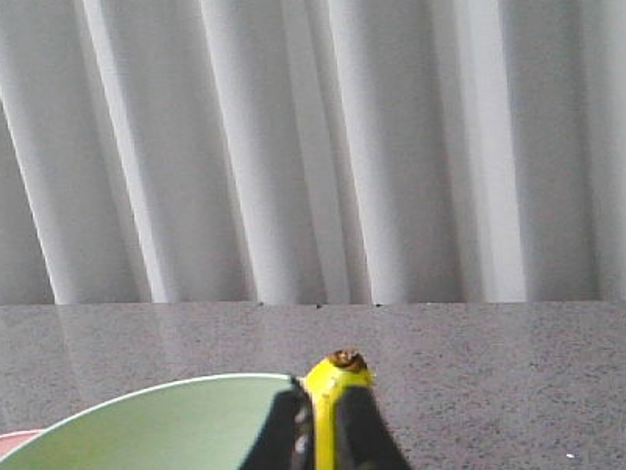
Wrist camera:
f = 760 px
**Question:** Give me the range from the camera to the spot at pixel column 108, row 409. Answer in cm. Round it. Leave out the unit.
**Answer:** 41

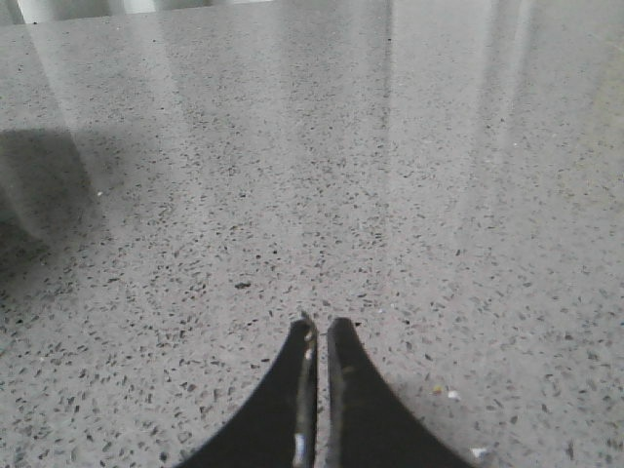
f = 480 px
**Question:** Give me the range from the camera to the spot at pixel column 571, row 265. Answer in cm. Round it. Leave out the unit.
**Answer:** 19

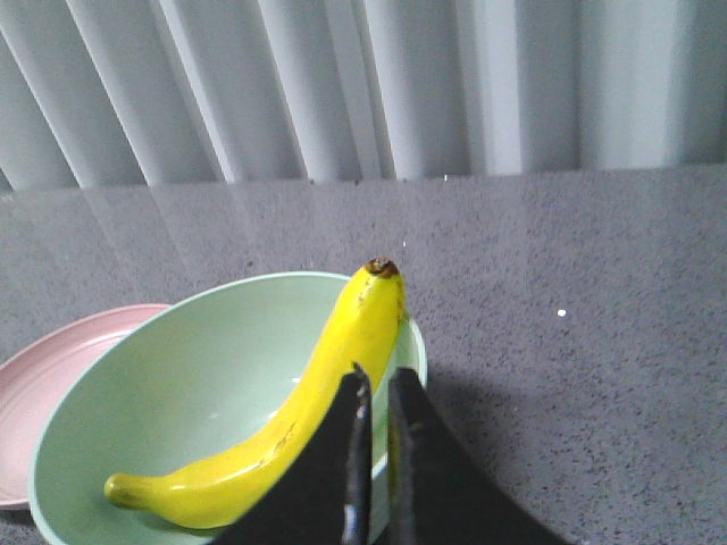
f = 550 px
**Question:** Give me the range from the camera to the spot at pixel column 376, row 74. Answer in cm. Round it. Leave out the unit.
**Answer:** 65

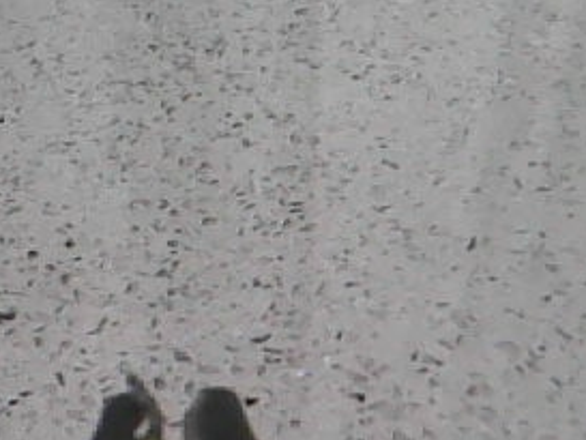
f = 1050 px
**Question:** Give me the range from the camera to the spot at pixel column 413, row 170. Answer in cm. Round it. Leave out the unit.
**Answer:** 22

